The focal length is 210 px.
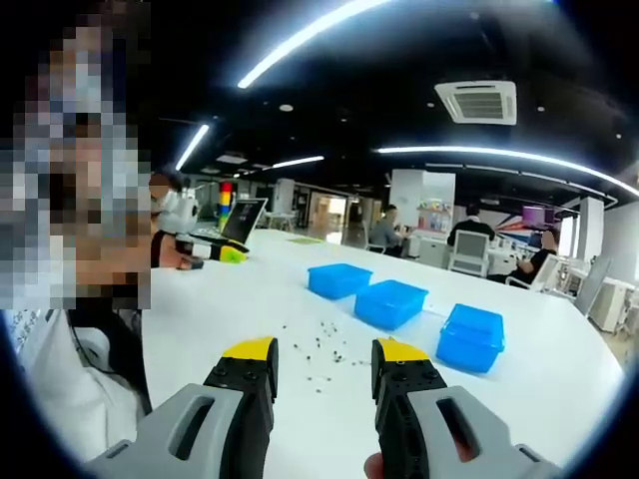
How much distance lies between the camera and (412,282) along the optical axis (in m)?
0.738

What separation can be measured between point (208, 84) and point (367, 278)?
322.5 cm

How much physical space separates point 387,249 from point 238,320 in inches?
113.79

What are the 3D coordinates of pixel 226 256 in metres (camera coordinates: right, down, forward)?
(-0.171, 0.027, 0.342)

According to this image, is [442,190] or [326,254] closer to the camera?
[326,254]

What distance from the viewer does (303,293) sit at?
0.544m

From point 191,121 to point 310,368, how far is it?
4.519 meters

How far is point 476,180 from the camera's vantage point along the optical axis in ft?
13.370

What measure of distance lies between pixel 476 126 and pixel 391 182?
267.4 centimetres

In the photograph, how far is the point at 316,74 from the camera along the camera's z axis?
193.1 centimetres

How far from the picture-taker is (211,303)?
1.306 ft

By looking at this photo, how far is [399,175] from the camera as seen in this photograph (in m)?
4.573

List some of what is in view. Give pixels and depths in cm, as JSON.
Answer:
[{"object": "white table", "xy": [250, 289], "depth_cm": 51.6}, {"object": "laptop", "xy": [240, 222], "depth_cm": 93.6}]

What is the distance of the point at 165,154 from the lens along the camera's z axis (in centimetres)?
405.5

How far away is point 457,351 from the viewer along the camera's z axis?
25.5 centimetres

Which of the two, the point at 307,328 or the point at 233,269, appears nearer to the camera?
the point at 307,328

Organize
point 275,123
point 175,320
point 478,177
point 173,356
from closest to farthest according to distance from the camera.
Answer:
point 173,356, point 175,320, point 275,123, point 478,177

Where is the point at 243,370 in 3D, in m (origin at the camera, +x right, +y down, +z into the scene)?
(-0.033, 0.053, 0.070)
